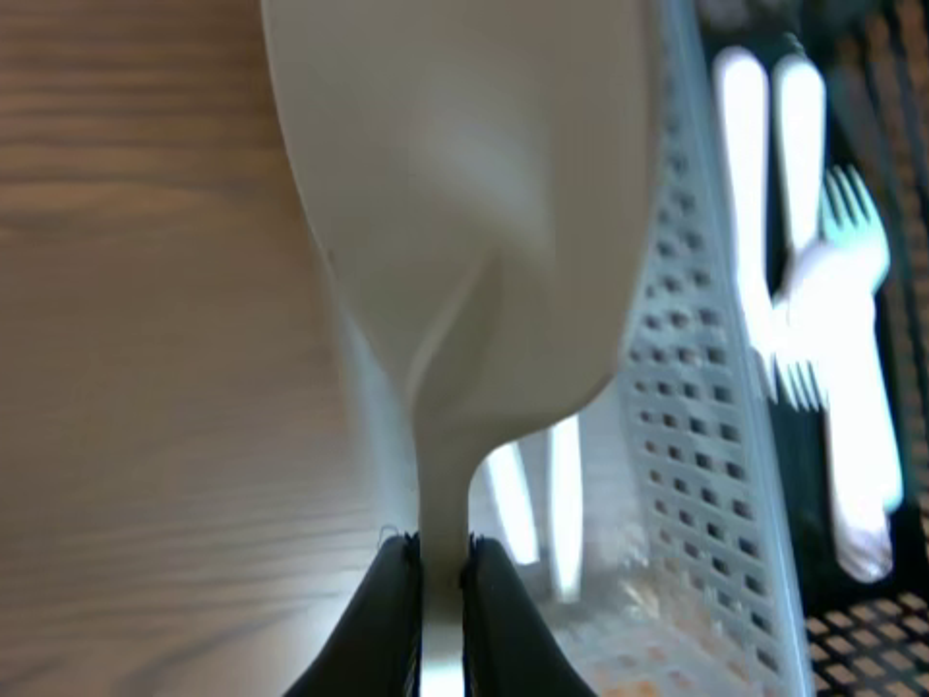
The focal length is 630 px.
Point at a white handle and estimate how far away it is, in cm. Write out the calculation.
Position in the image: (794, 76)
Edge pixels: (797, 54), (807, 246)
Span in pixels = sqrt((807 - 797)^2 + (246 - 54)^2) = 192 px
Real span ≈ 8.6 cm
Depth = focal length * real span / span in pixels = 630 * 8.6 / 192 = 28.2 cm
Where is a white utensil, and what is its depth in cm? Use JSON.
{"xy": [738, 68], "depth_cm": 27.9}
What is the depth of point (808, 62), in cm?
27.7
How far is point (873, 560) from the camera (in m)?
0.278
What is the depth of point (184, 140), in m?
0.265
